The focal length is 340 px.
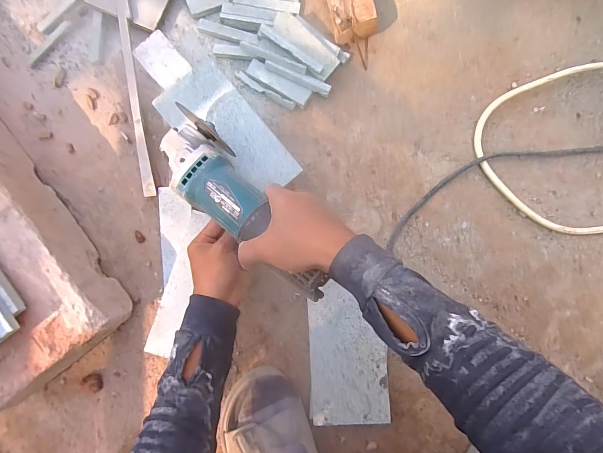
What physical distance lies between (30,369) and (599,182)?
0.771m

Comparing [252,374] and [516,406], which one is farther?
[252,374]

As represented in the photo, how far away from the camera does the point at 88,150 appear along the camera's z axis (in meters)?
0.504

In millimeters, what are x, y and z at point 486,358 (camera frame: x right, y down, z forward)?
(122, 87, 228)

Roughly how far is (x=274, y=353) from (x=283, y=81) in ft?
1.274

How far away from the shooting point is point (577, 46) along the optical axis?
505mm

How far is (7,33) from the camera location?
51.7cm

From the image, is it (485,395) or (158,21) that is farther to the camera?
(158,21)

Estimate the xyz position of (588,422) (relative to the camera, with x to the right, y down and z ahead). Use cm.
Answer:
(16.4, 11.2, 19.8)

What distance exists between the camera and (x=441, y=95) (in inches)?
19.57

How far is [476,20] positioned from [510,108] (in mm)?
141

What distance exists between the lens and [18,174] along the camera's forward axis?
0.451 meters

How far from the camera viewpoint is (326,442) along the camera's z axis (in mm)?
475

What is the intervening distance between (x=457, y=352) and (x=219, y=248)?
0.272 m

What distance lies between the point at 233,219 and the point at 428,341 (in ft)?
0.688

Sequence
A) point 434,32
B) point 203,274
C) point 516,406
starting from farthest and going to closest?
point 434,32 → point 203,274 → point 516,406

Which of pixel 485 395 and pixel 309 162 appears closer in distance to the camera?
pixel 485 395

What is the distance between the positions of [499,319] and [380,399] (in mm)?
202

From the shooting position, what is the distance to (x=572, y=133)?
1.618ft

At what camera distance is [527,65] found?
0.500m

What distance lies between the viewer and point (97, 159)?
1.653 feet

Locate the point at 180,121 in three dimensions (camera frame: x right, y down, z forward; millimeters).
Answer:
(-160, -139, 449)

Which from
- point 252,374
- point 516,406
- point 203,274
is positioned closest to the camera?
point 516,406
